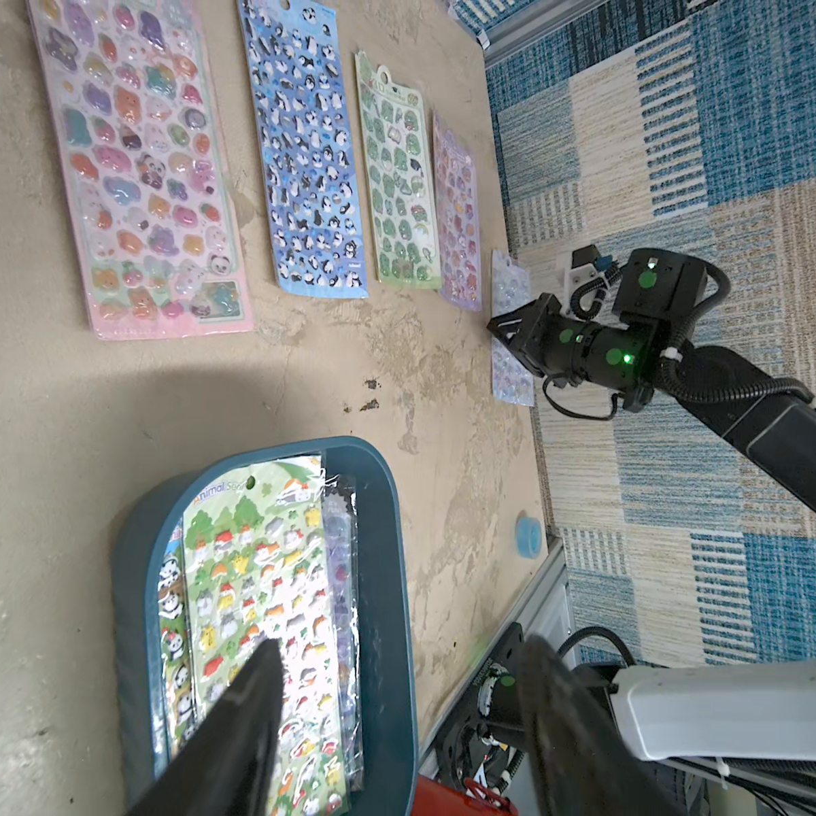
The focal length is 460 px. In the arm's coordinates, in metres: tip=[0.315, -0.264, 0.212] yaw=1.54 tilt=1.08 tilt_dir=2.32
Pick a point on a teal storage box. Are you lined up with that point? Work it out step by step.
Teal storage box: at (382, 566)
Where the gripper would land if it went straight down: (67, 569)
Gap right in the picture ≈ 0.164 m
Gap up in the picture ≈ -0.012 m
Picture right, in the arm's axes = (cos(yaw), sin(yaw)) = (cos(1.54), sin(1.54)) = (0.031, 1.000)
Picture up, in the arm's axes = (-sin(yaw), cos(yaw)) = (-1.000, 0.031)
Move = gap right × picture right + gap up × picture up = 0.164 × (0.031, 1.000) + (-0.012) × (-1.000, 0.031) = (0.017, 0.164) m
Target = tip + move = (0.315, -0.264) + (0.017, 0.164) = (0.332, -0.100) m
Length of the move = √(0.017² + 0.164²) = 0.165 m
Lined up (within 0.02 m)? 0.165 ≥ 0.02, so no
